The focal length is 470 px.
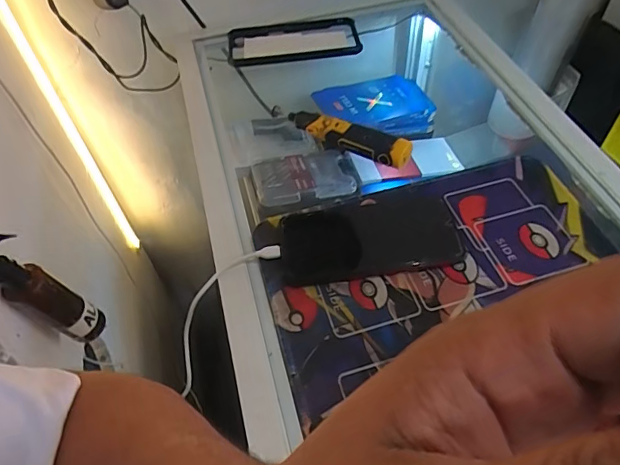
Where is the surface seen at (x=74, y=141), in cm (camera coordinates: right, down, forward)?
(-35.0, -13.6, 69.6)

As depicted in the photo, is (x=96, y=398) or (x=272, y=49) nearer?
(x=96, y=398)

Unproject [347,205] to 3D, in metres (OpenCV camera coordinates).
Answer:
(0.036, -0.026, 0.449)

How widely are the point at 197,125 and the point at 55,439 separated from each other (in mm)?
584

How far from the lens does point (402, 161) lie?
461mm

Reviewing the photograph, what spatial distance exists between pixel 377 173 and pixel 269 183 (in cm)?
16.1

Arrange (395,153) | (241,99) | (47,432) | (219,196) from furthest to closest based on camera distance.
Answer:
1. (219,196)
2. (241,99)
3. (395,153)
4. (47,432)

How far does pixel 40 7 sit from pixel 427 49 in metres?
0.546

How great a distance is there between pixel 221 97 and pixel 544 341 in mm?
743

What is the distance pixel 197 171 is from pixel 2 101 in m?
0.389

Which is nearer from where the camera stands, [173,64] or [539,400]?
[539,400]

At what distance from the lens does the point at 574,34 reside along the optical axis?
639mm

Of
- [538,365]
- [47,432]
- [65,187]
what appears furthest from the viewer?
[65,187]

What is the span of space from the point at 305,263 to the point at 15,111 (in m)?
0.361

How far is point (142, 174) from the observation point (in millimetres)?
825

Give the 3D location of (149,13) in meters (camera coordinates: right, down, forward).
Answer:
(-0.203, -0.278, 0.595)

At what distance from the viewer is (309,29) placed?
63.9 cm

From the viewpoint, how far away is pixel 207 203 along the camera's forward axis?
92.6 cm

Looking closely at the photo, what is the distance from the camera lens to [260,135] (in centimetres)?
76.4

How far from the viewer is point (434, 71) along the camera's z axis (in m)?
0.790

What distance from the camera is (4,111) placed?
495mm

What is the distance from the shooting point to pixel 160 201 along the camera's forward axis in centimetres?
89.1

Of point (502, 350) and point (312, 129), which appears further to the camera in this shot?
point (312, 129)
